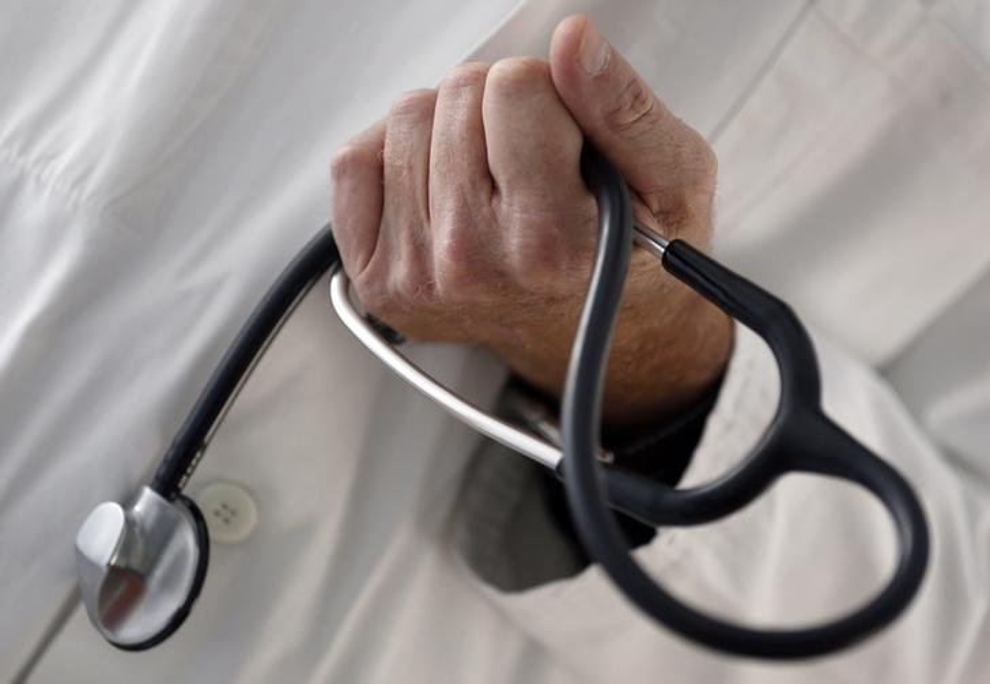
### Find the depth of the stethoscope chest piece. (Unit: cm) Reply in plain English.
Roughly 57.4 centimeters from the viewpoint.

### How far should the jaws open to grab the stethoscope chest piece? (Unit: cm) Reply in plain English.
About 4.6 centimeters.

### If you measured straight from the stethoscope chest piece at (142, 567) to the stethoscope at (797, 438) with a ruler, what would you get? (Unit: cm) Reply in plain English.
That's roughly 25.7 centimeters.

